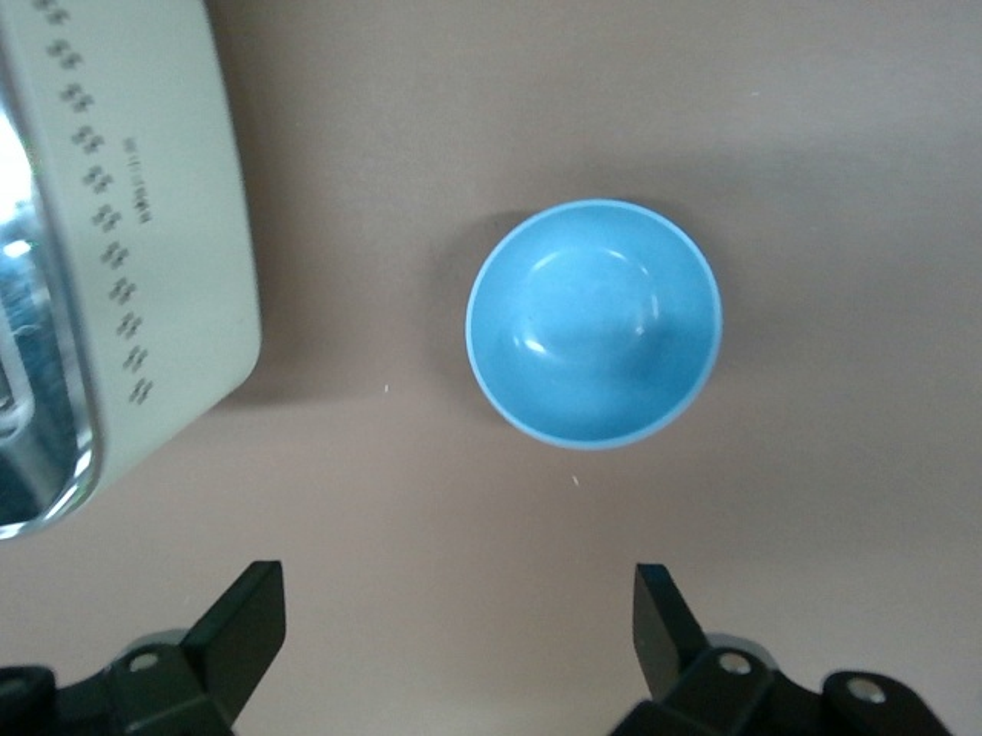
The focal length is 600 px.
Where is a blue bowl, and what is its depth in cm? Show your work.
Location: (594, 313)
Edges: (467, 324), (721, 324)
Span in pixels = 721 - 467 = 254 px
Physical span ~ 13.6 cm
Distance = focal length * physical span / span in pixels = 600 * 13.6 / 254 = 32.1 cm
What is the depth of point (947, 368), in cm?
37.3
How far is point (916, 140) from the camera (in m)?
0.333
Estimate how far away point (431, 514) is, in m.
0.411
